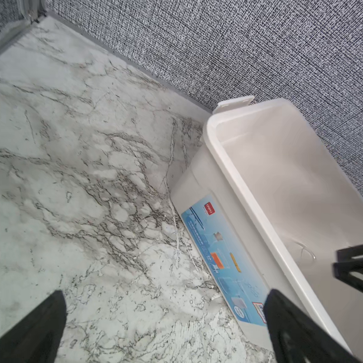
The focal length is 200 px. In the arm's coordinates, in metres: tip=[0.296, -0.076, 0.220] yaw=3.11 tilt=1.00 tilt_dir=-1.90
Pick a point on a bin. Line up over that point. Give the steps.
Bin: pixel (236, 175)
Going straight down, the gripper lands at: (94, 299)
Error right in the picture ≈ 0.109 m
Error up in the picture ≈ 0.112 m
Picture right, in the arm's axes = (cos(yaw), sin(yaw)) = (cos(3.11), sin(3.11)) = (-1.000, 0.032)
Picture up, in the arm's axes = (-sin(yaw), cos(yaw)) = (-0.032, -1.000)
Move = error right × picture right + error up × picture up = 0.109 × (-1.000, 0.032) + 0.112 × (-0.032, -1.000) = (-0.113, -0.109) m
Target = tip + move = (0.296, -0.076) + (-0.113, -0.109) = (0.183, -0.185) m
Length of the move = √((-0.113)² + (-0.109)²) = 0.157 m
Already lined up (within 0.02 m)? 0.157 ≥ 0.02, so no
